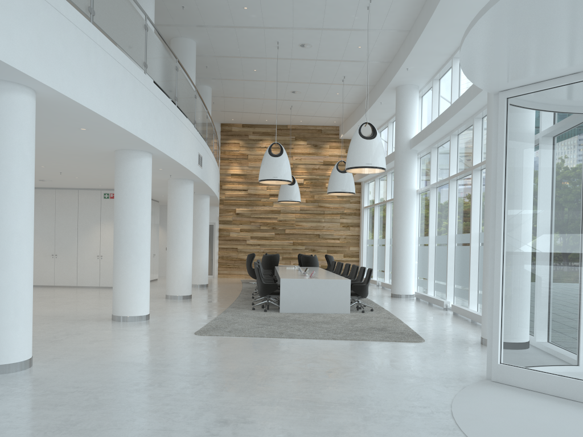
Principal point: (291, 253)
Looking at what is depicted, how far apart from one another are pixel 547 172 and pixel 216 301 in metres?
9.02

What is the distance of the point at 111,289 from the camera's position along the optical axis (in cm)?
1527

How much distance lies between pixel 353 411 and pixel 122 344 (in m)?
3.96

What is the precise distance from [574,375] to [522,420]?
40.1 inches

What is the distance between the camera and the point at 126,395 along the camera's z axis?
470 centimetres

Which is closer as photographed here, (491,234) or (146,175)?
(491,234)

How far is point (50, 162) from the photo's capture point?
422 inches

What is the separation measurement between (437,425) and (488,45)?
3157 millimetres

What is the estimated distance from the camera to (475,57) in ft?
14.7

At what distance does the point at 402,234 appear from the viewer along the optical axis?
1457cm

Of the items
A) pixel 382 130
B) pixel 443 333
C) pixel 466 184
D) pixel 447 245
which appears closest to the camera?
pixel 443 333

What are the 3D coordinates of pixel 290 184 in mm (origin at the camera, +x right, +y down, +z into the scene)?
(-32, -2559, 18764)

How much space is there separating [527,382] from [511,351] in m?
0.35

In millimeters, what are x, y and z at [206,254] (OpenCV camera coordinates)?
(-2847, 20, 16887)

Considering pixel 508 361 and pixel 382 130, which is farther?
pixel 382 130

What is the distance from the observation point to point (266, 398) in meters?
4.70

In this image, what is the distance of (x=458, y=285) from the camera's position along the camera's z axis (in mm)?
11976

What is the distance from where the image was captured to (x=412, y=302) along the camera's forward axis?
1347 centimetres

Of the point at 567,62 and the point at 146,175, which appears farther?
the point at 146,175

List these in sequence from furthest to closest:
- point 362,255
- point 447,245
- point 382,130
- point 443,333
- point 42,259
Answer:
point 362,255 → point 382,130 → point 42,259 → point 447,245 → point 443,333

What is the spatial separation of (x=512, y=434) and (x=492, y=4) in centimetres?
317

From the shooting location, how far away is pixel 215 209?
21.9m

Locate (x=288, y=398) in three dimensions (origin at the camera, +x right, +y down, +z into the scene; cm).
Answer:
(-2, 135, 472)
